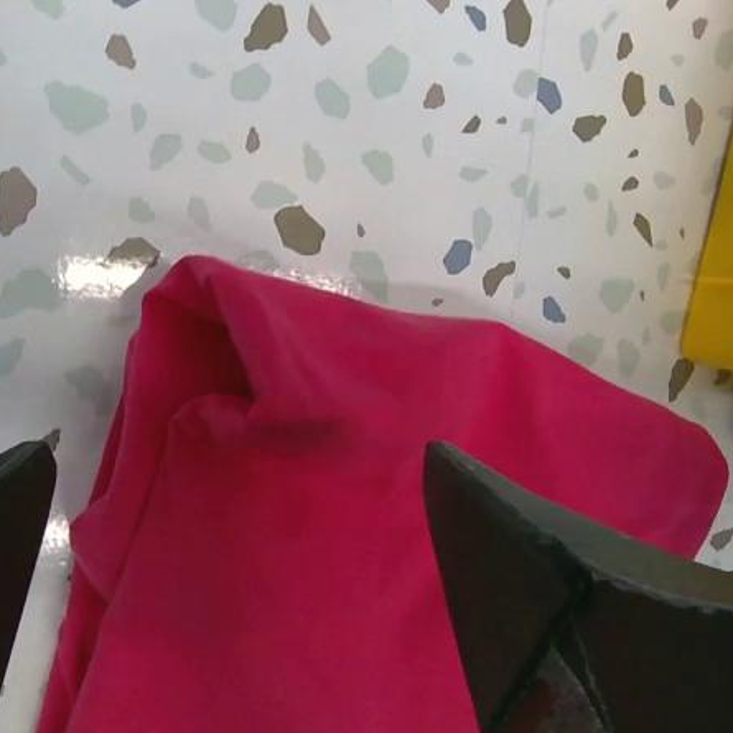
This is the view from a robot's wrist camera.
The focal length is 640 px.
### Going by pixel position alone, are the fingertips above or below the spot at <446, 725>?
above

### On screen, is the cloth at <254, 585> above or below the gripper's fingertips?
below

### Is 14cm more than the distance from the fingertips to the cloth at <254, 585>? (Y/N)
Y

